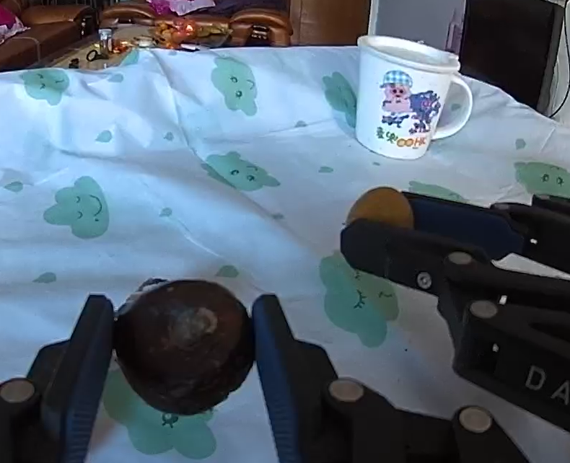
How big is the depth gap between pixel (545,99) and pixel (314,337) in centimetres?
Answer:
116.0 cm
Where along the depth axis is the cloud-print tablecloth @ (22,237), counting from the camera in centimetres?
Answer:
23.5 cm
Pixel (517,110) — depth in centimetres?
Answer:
40.9 cm
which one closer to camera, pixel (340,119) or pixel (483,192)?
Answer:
pixel (483,192)
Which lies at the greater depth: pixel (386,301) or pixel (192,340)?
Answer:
pixel (386,301)
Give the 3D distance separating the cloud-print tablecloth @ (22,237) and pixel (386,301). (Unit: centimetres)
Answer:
21.7 cm
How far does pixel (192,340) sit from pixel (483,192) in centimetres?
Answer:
32.9 cm
